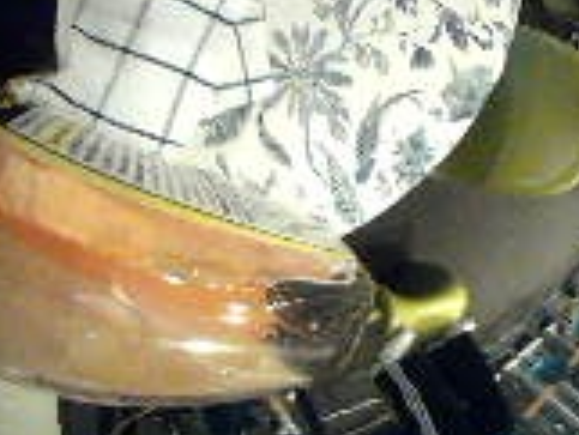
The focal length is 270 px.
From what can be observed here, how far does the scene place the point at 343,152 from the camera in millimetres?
295

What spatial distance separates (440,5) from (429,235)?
1549mm

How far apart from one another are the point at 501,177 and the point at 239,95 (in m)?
0.686

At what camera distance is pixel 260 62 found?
0.758 feet

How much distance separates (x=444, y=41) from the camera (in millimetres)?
265

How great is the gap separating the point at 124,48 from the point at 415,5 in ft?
1.002

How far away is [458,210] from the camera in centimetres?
155.5

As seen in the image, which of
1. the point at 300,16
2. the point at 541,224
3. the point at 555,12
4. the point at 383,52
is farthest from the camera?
the point at 541,224

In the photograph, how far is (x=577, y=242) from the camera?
8.443 feet

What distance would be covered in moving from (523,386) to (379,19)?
411.4cm

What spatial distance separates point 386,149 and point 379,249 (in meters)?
1.280

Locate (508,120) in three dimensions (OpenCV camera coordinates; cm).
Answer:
(55.3, -25.5, 52.2)

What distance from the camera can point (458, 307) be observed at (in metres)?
1.175

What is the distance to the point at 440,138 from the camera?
1.057ft

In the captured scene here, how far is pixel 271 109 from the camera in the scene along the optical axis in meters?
0.257

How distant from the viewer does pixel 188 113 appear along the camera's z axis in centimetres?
21.9

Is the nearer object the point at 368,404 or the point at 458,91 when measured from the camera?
the point at 458,91

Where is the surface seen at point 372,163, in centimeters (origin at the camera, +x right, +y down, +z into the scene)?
(9.8, -6.6, 31.1)

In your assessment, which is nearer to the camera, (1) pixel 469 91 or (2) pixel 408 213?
(1) pixel 469 91

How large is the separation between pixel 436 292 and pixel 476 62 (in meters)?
1.183

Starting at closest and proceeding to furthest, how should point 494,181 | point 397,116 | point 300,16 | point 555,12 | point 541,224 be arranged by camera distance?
point 300,16, point 397,116, point 494,181, point 555,12, point 541,224

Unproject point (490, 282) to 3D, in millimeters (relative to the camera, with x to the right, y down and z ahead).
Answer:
(1861, 639, 2054)
